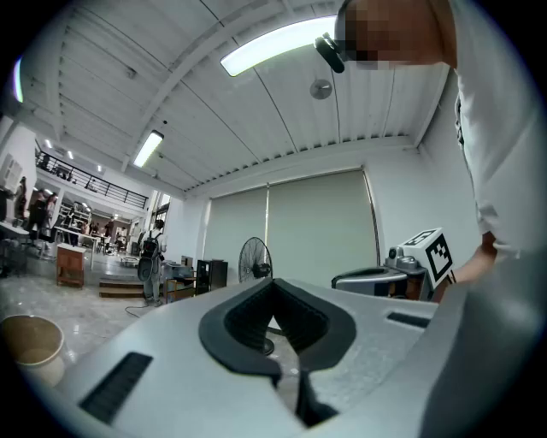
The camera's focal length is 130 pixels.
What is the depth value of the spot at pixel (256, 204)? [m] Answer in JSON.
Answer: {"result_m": 2.72}
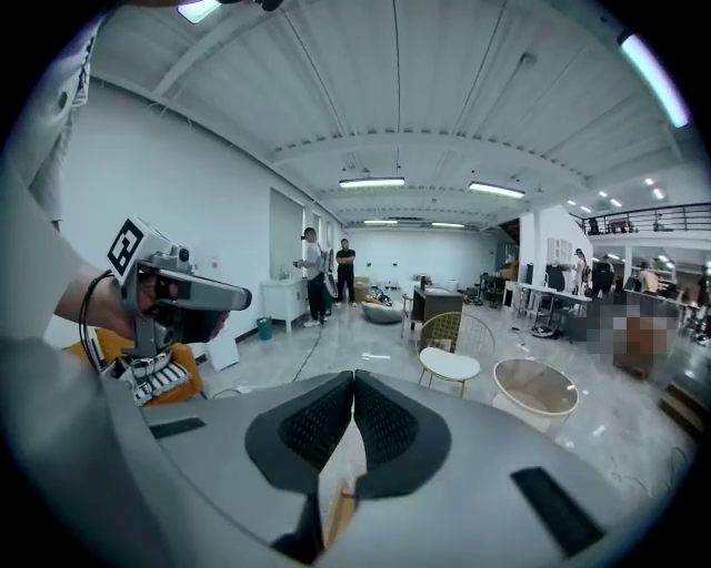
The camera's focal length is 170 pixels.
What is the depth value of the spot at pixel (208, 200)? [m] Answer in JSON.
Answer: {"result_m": 1.49}
